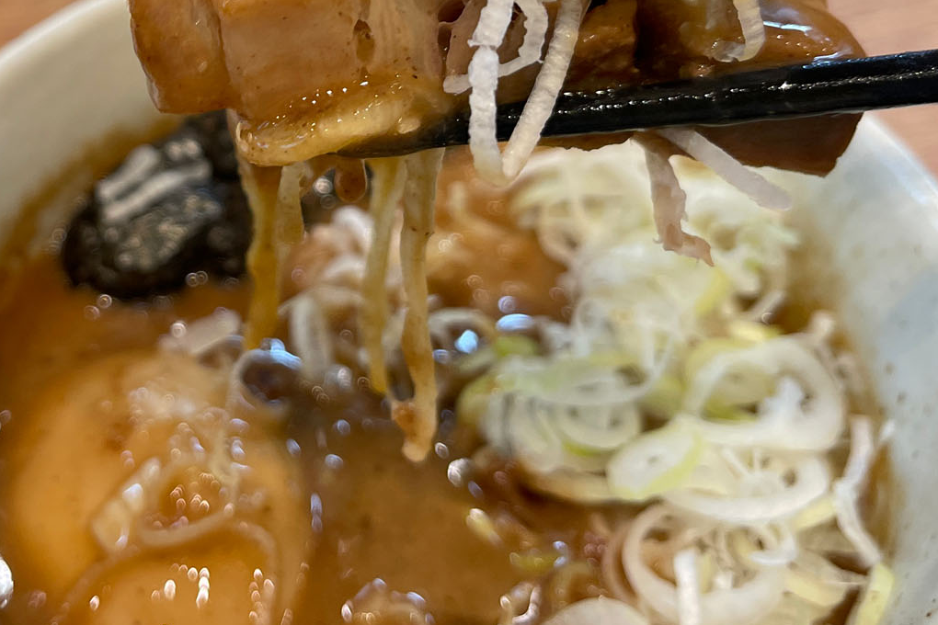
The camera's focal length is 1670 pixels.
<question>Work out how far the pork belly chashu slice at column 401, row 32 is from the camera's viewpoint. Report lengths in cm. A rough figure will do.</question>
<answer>19 cm.</answer>
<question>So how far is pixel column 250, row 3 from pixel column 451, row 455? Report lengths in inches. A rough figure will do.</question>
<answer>4 in.</answer>
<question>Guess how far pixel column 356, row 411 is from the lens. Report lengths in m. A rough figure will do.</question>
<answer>0.26 m.</answer>
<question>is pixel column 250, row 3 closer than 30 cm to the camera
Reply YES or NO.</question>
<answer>YES.</answer>
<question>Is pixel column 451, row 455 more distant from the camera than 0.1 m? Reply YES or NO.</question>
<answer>YES.</answer>
